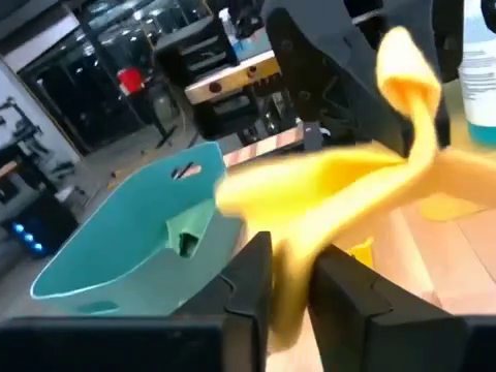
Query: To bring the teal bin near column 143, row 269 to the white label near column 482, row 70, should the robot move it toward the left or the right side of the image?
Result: right
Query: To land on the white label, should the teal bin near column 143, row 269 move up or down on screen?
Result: up
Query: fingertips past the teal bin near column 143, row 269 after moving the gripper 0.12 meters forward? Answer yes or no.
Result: no
